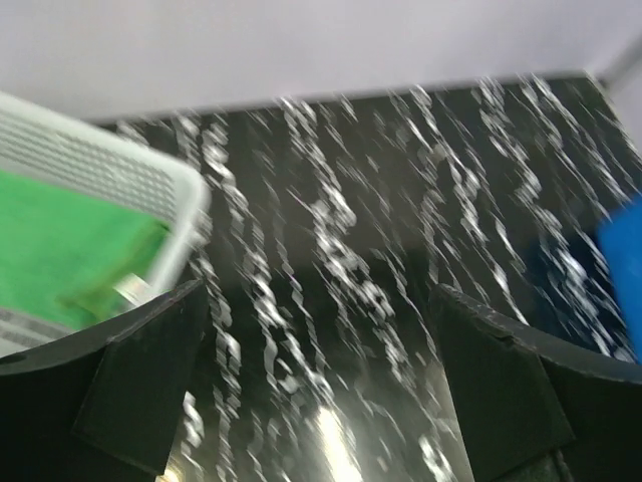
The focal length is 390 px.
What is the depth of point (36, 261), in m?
0.417
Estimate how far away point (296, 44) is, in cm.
51.1
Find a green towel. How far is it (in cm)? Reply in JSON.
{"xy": [70, 245], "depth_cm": 42.8}
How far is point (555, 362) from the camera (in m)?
0.078
